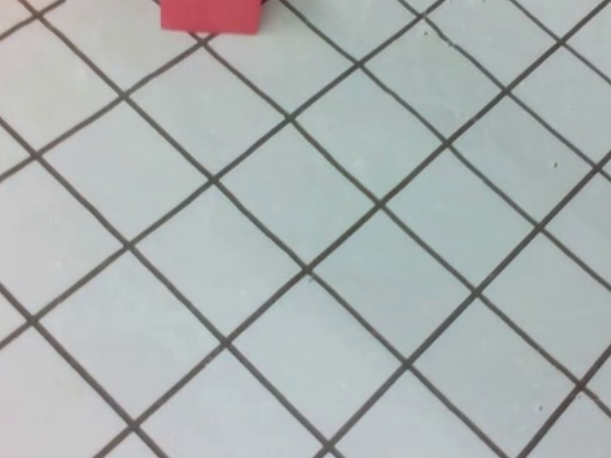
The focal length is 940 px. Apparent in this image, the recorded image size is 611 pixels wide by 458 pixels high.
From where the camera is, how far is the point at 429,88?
379 millimetres

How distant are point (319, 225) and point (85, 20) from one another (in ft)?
0.403

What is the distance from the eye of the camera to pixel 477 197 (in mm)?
360

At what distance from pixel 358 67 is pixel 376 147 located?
0.125 feet

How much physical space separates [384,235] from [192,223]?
7.0 cm

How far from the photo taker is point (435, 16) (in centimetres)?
39.7

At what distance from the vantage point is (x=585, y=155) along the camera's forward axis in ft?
1.235

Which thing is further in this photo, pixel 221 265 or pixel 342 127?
pixel 342 127

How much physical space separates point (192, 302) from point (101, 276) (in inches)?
1.26

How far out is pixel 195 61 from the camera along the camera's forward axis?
368 millimetres

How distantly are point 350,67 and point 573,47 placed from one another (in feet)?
0.333

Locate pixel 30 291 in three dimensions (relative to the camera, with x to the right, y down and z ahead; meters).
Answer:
(-0.091, 0.021, 0.317)

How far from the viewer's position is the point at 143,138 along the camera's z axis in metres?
0.349

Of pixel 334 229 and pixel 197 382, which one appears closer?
pixel 197 382

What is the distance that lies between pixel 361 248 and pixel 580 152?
0.344ft

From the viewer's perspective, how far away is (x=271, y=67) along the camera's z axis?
0.372 metres

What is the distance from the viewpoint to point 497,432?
31.8cm

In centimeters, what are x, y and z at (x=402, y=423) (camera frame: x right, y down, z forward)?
(3.3, 6.5, 31.4)

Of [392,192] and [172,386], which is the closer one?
[172,386]

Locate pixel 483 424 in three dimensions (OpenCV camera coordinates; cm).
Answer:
(6.0, 6.7, 31.8)

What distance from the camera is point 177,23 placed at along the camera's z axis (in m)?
0.370
